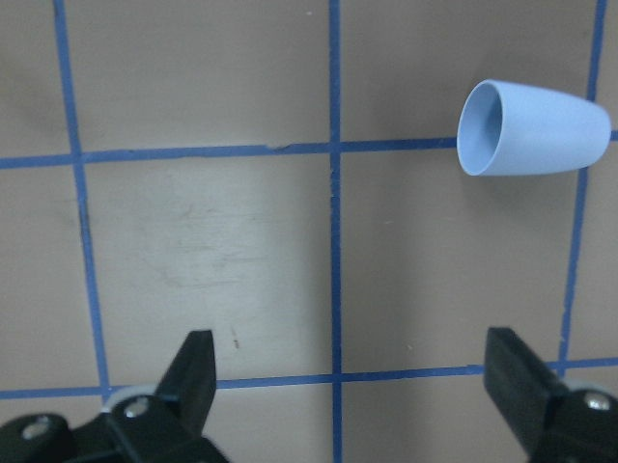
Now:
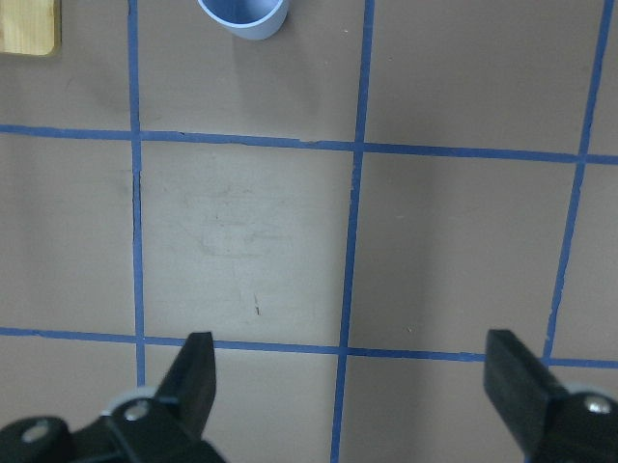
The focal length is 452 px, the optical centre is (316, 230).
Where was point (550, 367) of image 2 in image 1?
[567, 369]
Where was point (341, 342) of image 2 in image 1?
[334, 369]
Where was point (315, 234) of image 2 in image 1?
[294, 252]
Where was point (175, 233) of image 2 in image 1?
[133, 266]
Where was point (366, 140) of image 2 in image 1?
[342, 139]
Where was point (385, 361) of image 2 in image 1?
[387, 384]
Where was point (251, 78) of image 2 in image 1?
[203, 80]
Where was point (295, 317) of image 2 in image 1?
[282, 347]
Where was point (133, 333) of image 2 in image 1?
[97, 384]
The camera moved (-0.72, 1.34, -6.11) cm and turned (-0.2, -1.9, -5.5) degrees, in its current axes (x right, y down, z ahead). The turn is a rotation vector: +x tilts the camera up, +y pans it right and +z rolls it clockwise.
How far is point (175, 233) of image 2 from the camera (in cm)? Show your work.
In image 1: (133, 266)
Lens distortion: small
Without the rotation = (133, 266) rotated by (0.2, 1.9, 5.5) degrees = (148, 247)
Parallax in x = 148 − 175 = -27 px
Pixels from centre = 148 − 316 = -168 px
Depth = (focal length × move right − pixels from centre × move ahead) ÷ parallax = (452 × (-0.72) − (-168) × (-6.11)) ÷ (-27) = (-325.44 − 1026.48) ÷ (-27) = -1351.92 ÷ (-27) = 50.1 cm
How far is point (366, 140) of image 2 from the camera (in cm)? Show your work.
In image 1: (342, 139)
Lens distortion: small
Without the rotation = (342, 139) rotated by (0.2, 1.9, 5.5) degrees = (366, 141)
Parallax in y = 141 − 140 = 1 px, too small to triangulate
Estimated depth ≈ 48.0 cm
